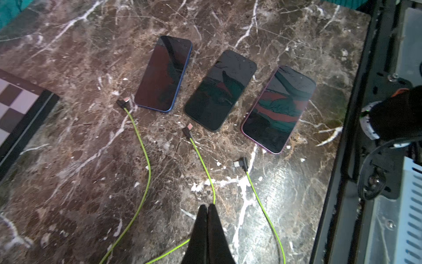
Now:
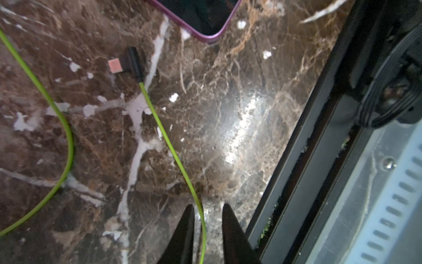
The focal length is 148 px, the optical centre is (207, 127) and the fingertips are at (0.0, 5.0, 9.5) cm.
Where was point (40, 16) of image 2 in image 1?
[208, 144]
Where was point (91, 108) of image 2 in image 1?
[223, 182]
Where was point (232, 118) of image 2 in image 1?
[290, 191]
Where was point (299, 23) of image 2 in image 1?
[315, 146]
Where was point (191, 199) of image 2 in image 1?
[272, 237]
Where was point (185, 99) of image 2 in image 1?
[266, 180]
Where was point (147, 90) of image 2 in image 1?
[248, 175]
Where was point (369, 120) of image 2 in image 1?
[362, 195]
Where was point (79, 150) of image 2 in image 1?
[217, 202]
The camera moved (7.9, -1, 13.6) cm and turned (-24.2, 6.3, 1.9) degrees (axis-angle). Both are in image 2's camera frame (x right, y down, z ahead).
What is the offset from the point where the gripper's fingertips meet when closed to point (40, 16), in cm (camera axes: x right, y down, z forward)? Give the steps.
Match in image 1: (208, 144)
Lens distortion: small
With the camera's turn undone = (208, 144) rotated by (24.2, -6.3, -1.9) degrees = (191, 80)
Shift in x = 191 - 40 = 151 px
Pixels from centre = 191 - 207 = -16 px
Depth = (focal length · move right - pixels from centre · move ahead) / shift = (148 · 7.9 - (-16) · 13.6) / 151 = (1169.2 - (-217.6)) / 151 = 1386.8 / 151 = 9.2 cm
Right of the camera ≈ -10.4 cm
Down from the camera ≈ -6.5 cm
Offset = (right, down, depth) - fingertips = (-10.4, -6.5, 9.2) - (0.0, 5.0, 9.5) = (-10.4, -11.5, -0.3) cm
Between the fingers? no
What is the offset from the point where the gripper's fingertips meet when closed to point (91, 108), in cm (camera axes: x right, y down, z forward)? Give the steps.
Match in image 1: (223, 182)
Lens distortion: small
With the camera's turn undone = (223, 182) rotated by (24.2, -6.3, -1.9) degrees = (207, 117)
Shift in x = 207 - 91 = 116 px
Pixels from centre = 207 - 207 = 0 px
Depth = (focal length · move right - pixels from centre · move ahead) / shift = (148 · 7.9 - 0 · 13.6) / 116 = (1169.2 - 0) / 116 = 1169.2 / 116 = 10.1 cm
Right of the camera = (x - centre x) · depth / focal length = (91 - 207) · 10.1 / 148 = -7.9 cm
Down from the camera = (y - centre y) · depth / focal length = (108 - 127) · 10.1 / 148 = -1.3 cm
Offset = (right, down, depth) - fingertips = (-7.9, -1.3, 10.1) - (0.0, 5.0, 9.5) = (-7.9, -6.3, 0.6) cm
Between the fingers? no
